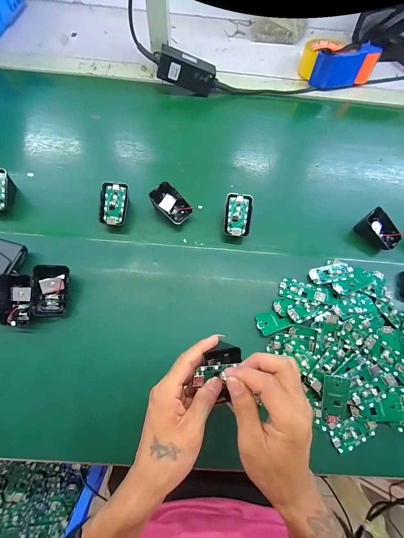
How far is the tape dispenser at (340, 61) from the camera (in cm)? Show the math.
Endpoints: (300, 59), (374, 67)
Real size ~ 16.9 cm
Size in pixels = sqrt((374 - 300)**2 + (67 - 59)**2) = 74 px
Focal length ~ 250 px
Depth = focal length * real size / size in pixels = 250 * 16.9 / 74 = 57.1 cm
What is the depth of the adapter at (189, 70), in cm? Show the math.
Endpoints: (158, 59), (214, 84)
Real size ~ 12.5 cm
Size in pixels = sqrt((214 - 158)**2 + (84 - 59)**2) = 61 px
Depth = focal length * real size / size in pixels = 250 * 12.5 / 61 = 51.2 cm
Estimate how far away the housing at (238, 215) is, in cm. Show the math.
Endpoints: (239, 194), (235, 237)
Real size ~ 7.1 cm
Size in pixels = sqrt((239 - 235)**2 + (237 - 194)**2) = 43 px
Depth = focal length * real size / size in pixels = 250 * 7.1 / 43 = 41.3 cm
